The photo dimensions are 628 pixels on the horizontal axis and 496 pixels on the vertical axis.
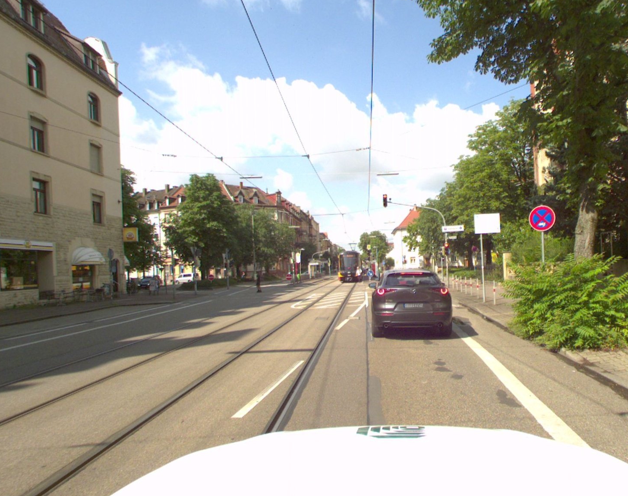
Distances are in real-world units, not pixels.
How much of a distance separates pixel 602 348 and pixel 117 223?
110 ft

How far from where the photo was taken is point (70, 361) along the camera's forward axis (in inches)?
346

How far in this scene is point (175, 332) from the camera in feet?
39.7

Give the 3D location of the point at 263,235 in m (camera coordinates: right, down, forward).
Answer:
(-7.24, -1.82, 68.75)

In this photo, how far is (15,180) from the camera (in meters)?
25.2

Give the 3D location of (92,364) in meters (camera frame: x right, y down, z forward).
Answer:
(-3.86, 2.09, 8.26)

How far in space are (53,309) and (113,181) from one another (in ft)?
41.2

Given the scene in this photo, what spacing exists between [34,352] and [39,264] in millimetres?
18916

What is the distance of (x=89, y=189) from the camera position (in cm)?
3110

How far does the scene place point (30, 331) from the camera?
1658 cm

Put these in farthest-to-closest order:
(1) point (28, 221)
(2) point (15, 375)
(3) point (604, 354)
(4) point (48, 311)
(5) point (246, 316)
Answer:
(1) point (28, 221) → (4) point (48, 311) → (5) point (246, 316) → (2) point (15, 375) → (3) point (604, 354)

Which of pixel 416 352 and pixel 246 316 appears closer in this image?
pixel 416 352

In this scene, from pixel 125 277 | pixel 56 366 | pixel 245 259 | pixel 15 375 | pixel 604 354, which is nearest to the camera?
pixel 604 354

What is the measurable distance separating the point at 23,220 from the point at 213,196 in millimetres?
27939

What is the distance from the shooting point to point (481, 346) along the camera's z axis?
25.0 ft

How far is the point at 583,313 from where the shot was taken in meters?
6.67

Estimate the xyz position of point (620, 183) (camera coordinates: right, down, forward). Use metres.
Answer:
(8.78, -1.86, 10.71)

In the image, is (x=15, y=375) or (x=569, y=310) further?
(x=15, y=375)

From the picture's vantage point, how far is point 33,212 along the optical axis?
86.2 feet

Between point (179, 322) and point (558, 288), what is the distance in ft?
40.5

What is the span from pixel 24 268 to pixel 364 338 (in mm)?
31060

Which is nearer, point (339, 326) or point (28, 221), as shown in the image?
point (339, 326)

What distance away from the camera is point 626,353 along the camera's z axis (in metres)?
5.96
